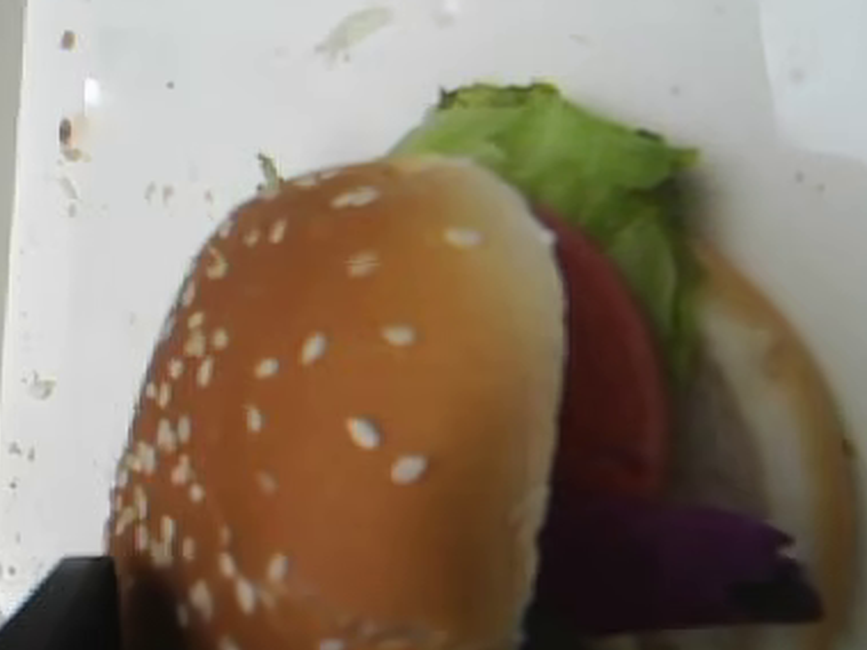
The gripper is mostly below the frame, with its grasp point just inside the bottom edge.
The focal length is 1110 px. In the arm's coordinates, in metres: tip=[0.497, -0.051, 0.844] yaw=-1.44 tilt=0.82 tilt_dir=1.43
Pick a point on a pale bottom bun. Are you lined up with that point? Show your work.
Pale bottom bun: pixel (776, 488)
Spot straight below the gripper: (288, 647)
Error right in the image ≈ 0.028 m
Error up in the image ≈ 0.012 m
Image right, in the arm's axes = (cos(yaw), sin(yaw)) = (cos(-1.44), sin(-1.44)) = (0.130, -0.991)
Image up, in the arm's axes = (-sin(yaw), cos(yaw)) = (0.991, 0.130)
Move = error right * image right + error up * image up = 0.028 * (0.130, -0.991) + 0.012 * (0.991, 0.130) = (0.016, -0.026) m
Goal = tip + move = (0.497, -0.051) + (0.016, -0.026) = (0.513, -0.077) m
Distance to move = sqrt(0.016^2 + (-0.026)^2) = 0.031 m
Lined up (within 0.02 m)? 0.031 >= 0.02, so no
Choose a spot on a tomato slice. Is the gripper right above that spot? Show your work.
Tomato slice: pixel (607, 387)
Spot straight below the gripper: (288, 647)
Error right in the image ≈ 0.013 m
Error up in the image ≈ 0.024 m
Image right, in the arm's axes = (cos(yaw), sin(yaw)) = (cos(-1.44), sin(-1.44)) = (0.130, -0.991)
Image up, in the arm's axes = (-sin(yaw), cos(yaw)) = (0.991, 0.130)
Move = error right * image right + error up * image up = 0.013 * (0.130, -0.991) + 0.024 * (0.991, 0.130) = (0.025, -0.010) m
Goal = tip + move = (0.497, -0.051) + (0.025, -0.010) = (0.522, -0.061) m
Distance to move = sqrt(0.025^2 + (-0.010)^2) = 0.027 m
Lined up (within 0.02 m)? 0.027 >= 0.02, so no
